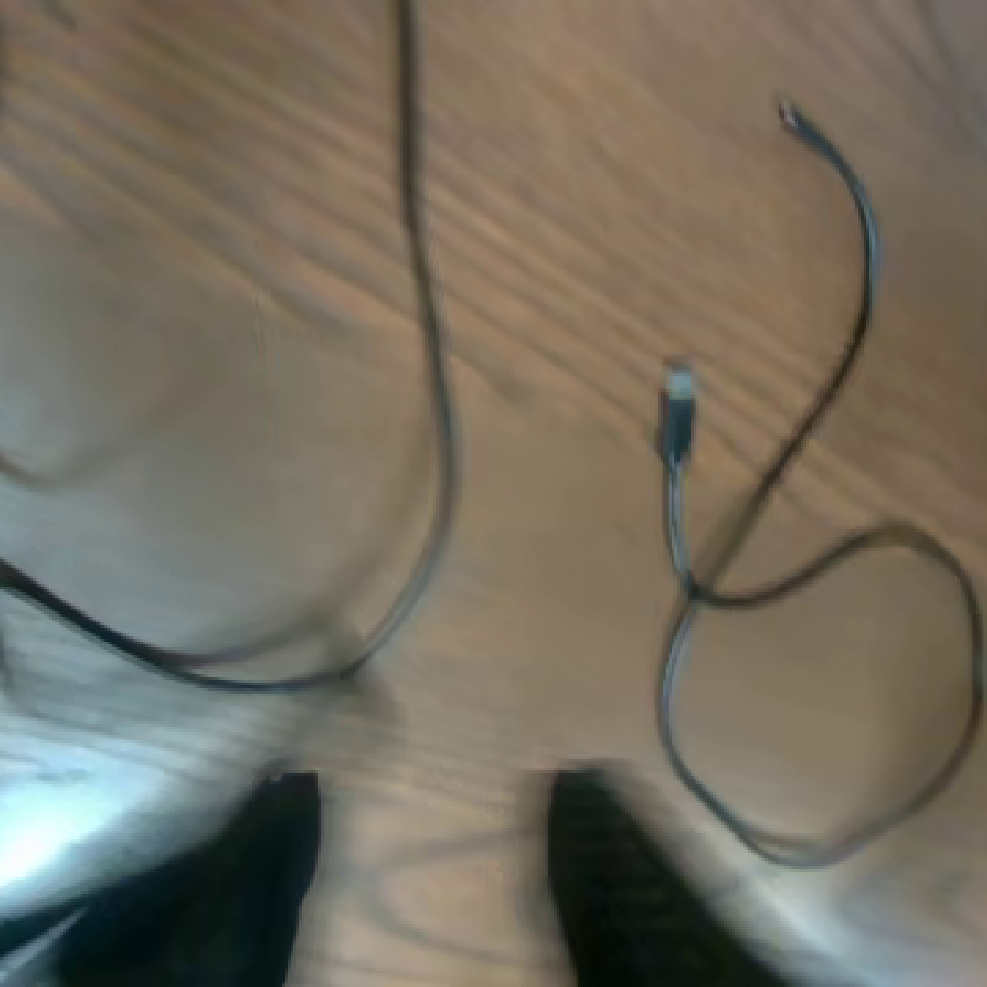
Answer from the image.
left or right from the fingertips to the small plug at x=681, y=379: right
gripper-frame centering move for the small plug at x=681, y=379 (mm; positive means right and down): (109, 55)
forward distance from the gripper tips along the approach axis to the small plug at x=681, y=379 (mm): 304
